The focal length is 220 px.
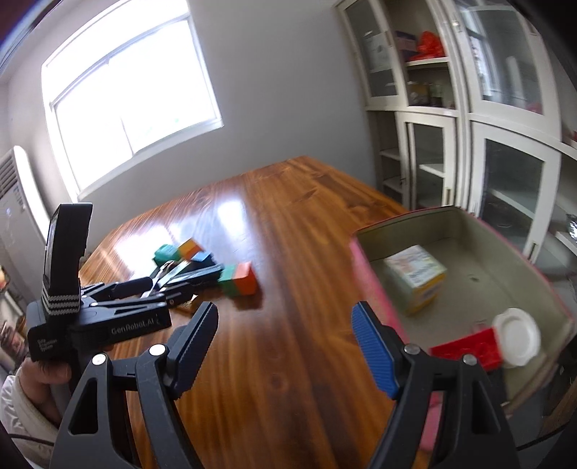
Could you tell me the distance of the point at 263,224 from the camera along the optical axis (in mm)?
445

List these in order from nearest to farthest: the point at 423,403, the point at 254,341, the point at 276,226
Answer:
the point at 423,403 < the point at 254,341 < the point at 276,226

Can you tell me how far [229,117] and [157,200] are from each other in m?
0.74

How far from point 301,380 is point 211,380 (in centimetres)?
9.4

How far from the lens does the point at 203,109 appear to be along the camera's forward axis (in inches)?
46.34

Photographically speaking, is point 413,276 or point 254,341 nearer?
point 413,276

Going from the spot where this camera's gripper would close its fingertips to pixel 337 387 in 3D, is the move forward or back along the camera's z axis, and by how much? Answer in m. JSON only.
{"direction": "forward", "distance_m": 0.033}

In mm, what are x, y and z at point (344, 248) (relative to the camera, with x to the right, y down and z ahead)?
(89, 2, 320)

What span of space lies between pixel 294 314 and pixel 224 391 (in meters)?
0.12

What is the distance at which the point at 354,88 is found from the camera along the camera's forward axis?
119.3 cm

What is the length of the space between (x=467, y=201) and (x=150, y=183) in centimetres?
183.8

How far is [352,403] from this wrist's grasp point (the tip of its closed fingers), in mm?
111

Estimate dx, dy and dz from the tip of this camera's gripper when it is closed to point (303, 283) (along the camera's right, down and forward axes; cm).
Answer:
(2.5, 1.0, 15.4)

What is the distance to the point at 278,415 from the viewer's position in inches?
5.99

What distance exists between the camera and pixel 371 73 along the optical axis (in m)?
1.04

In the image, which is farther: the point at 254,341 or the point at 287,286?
the point at 287,286

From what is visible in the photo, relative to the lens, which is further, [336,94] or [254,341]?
[336,94]

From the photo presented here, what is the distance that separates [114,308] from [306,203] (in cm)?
41.9

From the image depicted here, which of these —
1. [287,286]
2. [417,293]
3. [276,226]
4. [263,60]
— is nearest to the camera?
[417,293]

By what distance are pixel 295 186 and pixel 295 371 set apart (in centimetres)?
48.8

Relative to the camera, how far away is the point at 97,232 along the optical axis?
131.8 centimetres

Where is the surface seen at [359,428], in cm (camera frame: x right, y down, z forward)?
(6.1, 14.5, 12.5)

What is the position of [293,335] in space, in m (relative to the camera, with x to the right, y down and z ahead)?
(0.010, 0.094, 0.221)

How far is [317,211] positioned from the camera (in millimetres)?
434

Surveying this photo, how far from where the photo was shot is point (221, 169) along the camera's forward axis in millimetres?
1336

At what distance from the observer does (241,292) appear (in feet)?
0.93

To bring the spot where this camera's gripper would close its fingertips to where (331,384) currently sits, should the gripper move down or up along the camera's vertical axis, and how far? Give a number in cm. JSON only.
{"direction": "down", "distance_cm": 8.5}
